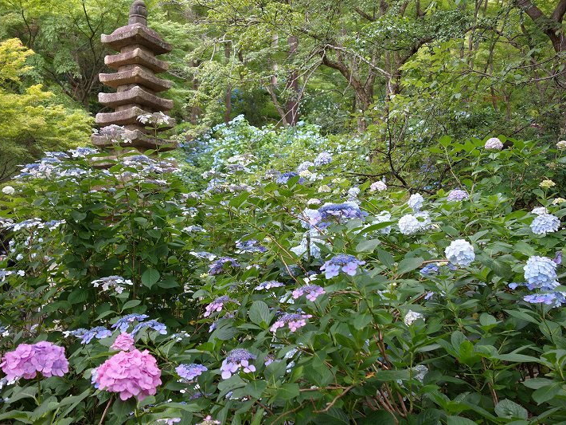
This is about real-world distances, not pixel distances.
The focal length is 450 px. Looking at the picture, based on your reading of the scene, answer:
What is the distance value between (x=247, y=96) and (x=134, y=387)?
14.7m

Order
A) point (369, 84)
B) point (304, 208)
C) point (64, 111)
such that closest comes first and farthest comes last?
point (304, 208) → point (369, 84) → point (64, 111)

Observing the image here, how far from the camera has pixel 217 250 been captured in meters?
2.02

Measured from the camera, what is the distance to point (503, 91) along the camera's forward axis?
514cm

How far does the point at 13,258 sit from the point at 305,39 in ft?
17.2

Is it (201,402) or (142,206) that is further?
(142,206)

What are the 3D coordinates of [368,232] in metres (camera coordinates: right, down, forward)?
(0.25, 0.06, 1.35)

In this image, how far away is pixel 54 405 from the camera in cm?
95

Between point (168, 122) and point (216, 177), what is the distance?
0.47m

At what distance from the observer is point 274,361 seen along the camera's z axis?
3.31ft

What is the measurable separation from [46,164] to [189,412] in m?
1.55

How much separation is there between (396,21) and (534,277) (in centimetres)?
509

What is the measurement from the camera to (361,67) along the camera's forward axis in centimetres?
689

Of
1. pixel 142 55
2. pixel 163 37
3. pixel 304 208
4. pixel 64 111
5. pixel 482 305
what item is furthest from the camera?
pixel 163 37

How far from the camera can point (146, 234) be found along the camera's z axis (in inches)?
79.4

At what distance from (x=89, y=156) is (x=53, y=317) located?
30.4 inches

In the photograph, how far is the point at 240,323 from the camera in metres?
1.25

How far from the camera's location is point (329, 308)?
126 centimetres

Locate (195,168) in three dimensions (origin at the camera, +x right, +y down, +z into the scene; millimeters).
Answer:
(-1708, -853, 8703)

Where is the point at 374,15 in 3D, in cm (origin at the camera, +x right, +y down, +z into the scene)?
(154, -332, 763)

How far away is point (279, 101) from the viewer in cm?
1500

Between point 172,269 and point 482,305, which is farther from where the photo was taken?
point 172,269

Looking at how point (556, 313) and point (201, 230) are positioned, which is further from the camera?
point (201, 230)
